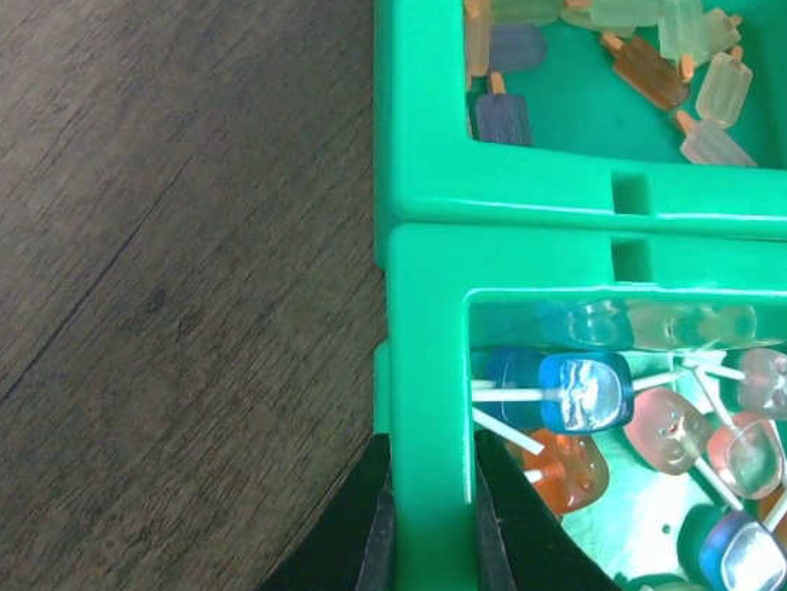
1. To have my jaws aim straight at the bright green plastic three-compartment bin at x=605, y=164, which way in my camera view: up or down?
Direction: up.
2. From the wrist camera view, is the bright green plastic three-compartment bin at x=605, y=164 on the gripper's left side? Reply YES or NO.
NO
